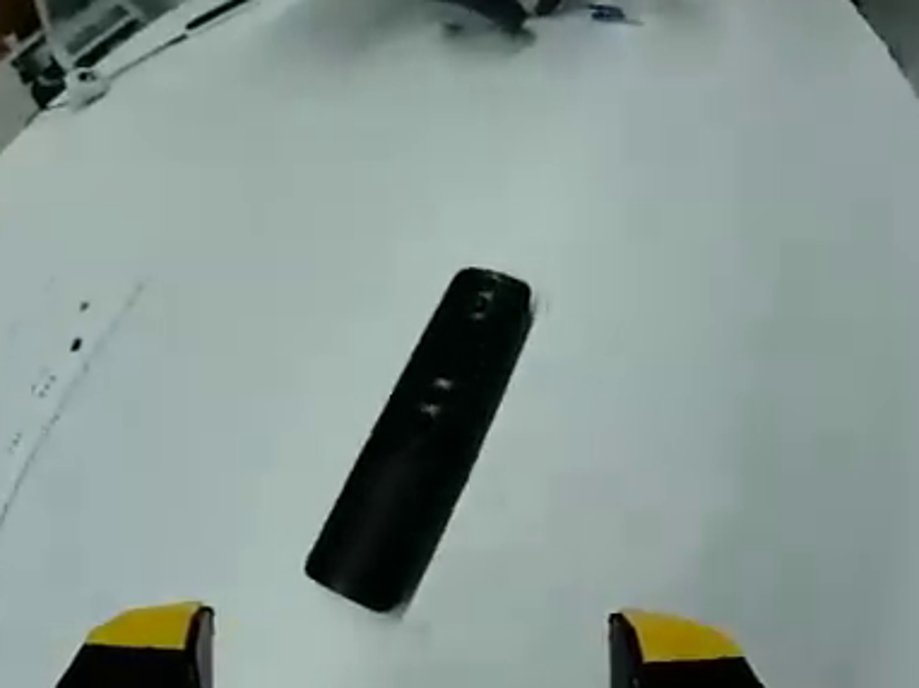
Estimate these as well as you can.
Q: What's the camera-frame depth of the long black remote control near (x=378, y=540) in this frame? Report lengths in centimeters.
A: 18.2cm
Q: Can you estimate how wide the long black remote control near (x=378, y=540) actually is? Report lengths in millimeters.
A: 42mm
